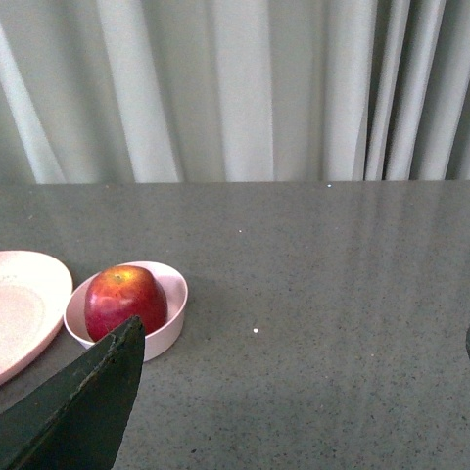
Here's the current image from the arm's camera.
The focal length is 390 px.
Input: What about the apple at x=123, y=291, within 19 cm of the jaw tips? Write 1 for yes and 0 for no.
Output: 0
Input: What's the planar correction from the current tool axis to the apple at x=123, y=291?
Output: left: 14.7 cm, down: 15.1 cm
